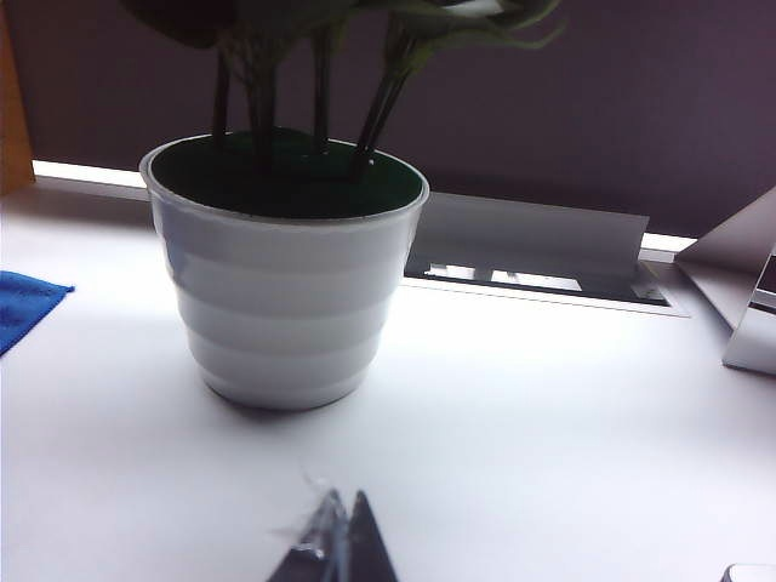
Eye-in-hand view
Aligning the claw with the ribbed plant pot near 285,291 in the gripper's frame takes 5.1 centimetres to the left and 5.8 centimetres down.
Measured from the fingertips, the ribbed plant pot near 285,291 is 20.0 centimetres away.
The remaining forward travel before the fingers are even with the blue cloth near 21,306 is 28.3 centimetres.
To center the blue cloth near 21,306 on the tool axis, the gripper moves 27.0 centimetres to the left and 12.6 centimetres down.
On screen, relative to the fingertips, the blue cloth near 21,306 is higher.
